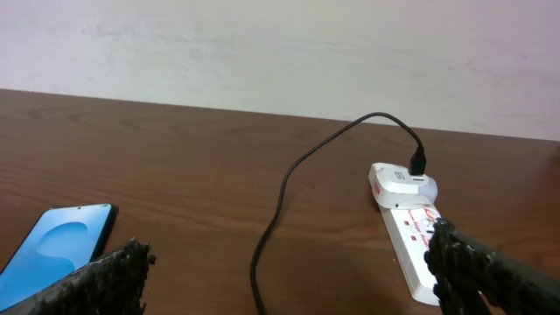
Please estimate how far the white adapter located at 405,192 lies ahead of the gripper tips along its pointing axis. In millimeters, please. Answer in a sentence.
The forward offset of the white adapter located at 405,192 from the gripper's fingertips along the approach axis is 204 millimeters.
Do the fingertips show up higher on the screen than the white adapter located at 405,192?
No.
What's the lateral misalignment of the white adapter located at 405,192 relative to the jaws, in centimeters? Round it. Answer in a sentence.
The left/right gap between the gripper fingers and the white adapter located at 405,192 measures 14 centimeters to the right.
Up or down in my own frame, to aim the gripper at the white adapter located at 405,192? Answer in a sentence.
In the gripper's frame, the vertical direction toward the white adapter located at 405,192 is down.
